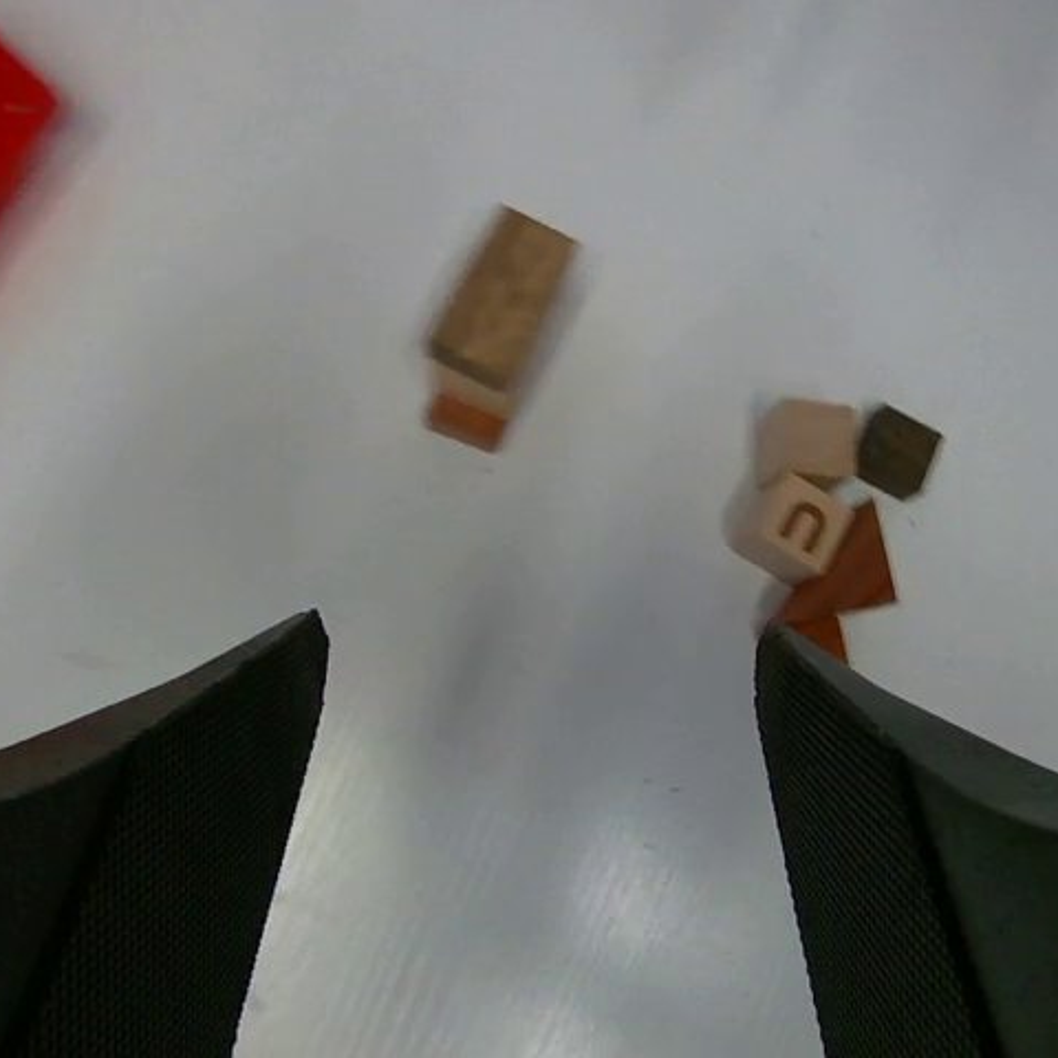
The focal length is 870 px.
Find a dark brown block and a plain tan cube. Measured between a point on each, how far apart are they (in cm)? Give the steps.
Dark brown block: at (898, 446), depth ≈ 35.2 cm
Plain tan cube: at (790, 534), depth ≈ 32.2 cm
Offset in the image plane ≈ 6.3 cm
Depth offset = 35.2 − 32.2 = 3.0 cm
Distance = √(offset in the image plane² + depth offset²) = √(6.3² + 3.0²) = 7.0 cm
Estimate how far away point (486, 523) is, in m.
0.34
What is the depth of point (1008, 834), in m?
0.06
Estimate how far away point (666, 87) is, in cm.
39.1
